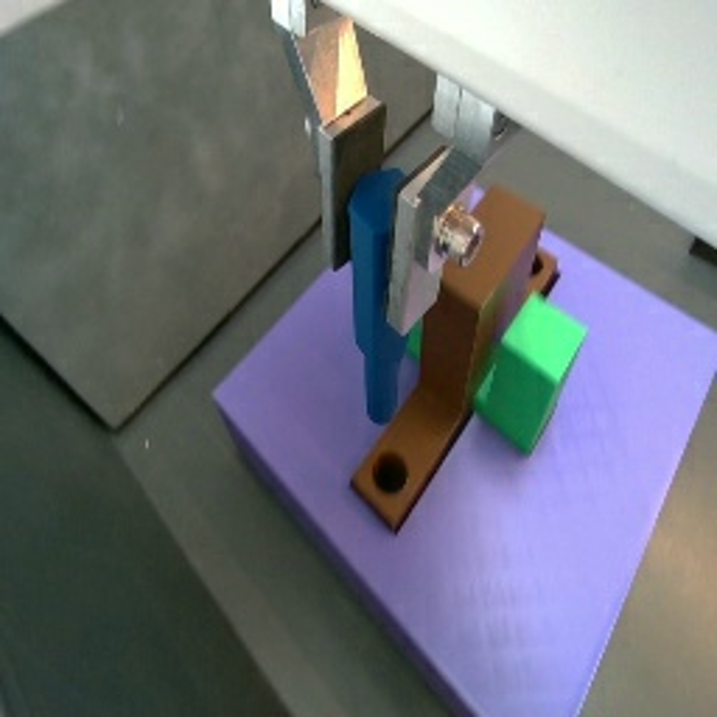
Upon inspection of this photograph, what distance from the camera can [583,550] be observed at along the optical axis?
21.8 cm

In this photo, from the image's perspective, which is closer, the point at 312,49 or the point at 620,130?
the point at 620,130

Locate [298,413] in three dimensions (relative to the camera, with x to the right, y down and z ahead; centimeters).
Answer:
(-3.1, 2.4, 26.7)

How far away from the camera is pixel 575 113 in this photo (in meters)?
0.066

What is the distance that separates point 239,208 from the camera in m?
0.377

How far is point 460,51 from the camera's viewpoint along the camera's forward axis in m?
0.076

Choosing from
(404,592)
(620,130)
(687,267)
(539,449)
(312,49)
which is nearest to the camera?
(620,130)

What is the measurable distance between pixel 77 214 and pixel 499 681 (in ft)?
1.143

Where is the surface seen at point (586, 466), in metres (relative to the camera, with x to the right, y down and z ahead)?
(0.129, 0.043, 0.237)

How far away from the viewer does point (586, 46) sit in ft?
0.200

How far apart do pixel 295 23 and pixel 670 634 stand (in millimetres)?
298

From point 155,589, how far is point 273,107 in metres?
0.309

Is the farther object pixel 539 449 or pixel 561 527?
pixel 539 449

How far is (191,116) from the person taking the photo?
1.170 ft

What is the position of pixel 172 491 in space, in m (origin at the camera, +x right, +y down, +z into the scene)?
(-0.126, 0.069, 0.309)

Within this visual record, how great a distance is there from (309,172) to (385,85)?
0.388 ft

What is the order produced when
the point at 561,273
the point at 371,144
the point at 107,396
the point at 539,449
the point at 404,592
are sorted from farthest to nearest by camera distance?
the point at 107,396
the point at 561,273
the point at 539,449
the point at 404,592
the point at 371,144

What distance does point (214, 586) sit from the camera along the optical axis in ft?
0.912

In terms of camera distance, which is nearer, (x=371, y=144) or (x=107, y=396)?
(x=371, y=144)

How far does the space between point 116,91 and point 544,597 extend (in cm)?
38.1

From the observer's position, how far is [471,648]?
0.203m

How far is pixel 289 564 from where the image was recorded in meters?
0.280

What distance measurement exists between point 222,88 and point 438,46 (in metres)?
0.341
